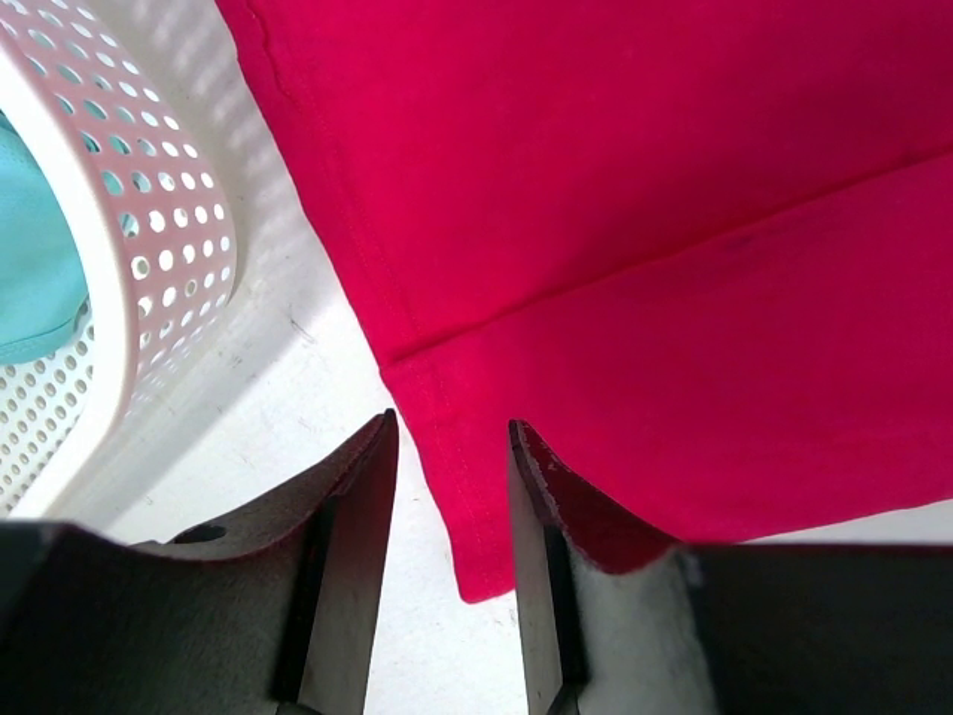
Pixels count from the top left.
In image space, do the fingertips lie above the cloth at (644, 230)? No.
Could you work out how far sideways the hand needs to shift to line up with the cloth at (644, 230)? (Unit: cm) To be in line with the cloth at (644, 230), the fingertips should slide 6.0 centimetres to the right.
